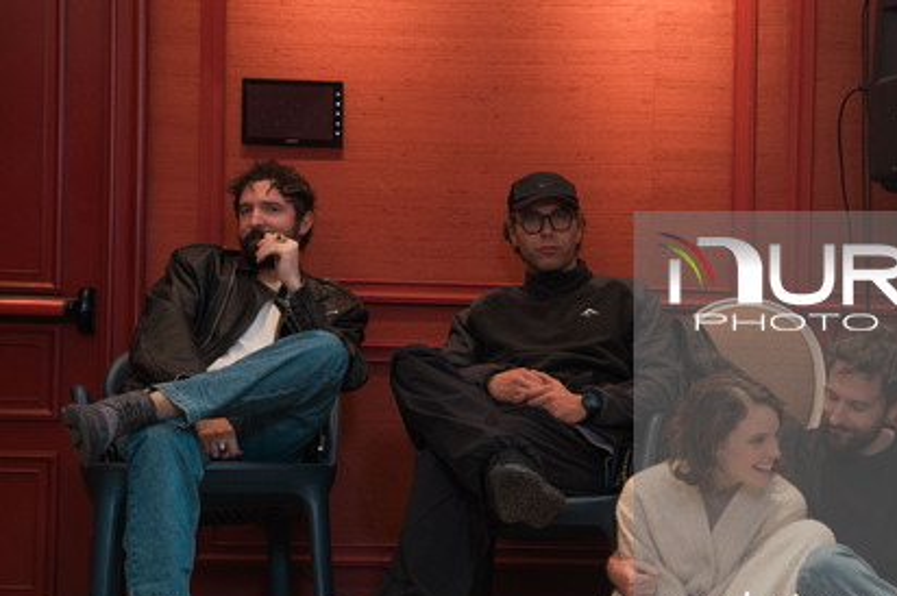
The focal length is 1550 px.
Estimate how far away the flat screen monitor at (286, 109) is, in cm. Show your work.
Edges: (241, 111), (344, 114)
Physical size ~ 24.7 cm
Size in pixels = sqrt((344 - 241)**2 + (114 - 111)**2) = 103 px
Distance from the camera = focal length * physical size / size in pixels = 1550 * 24.7 / 103 = 371.7 cm
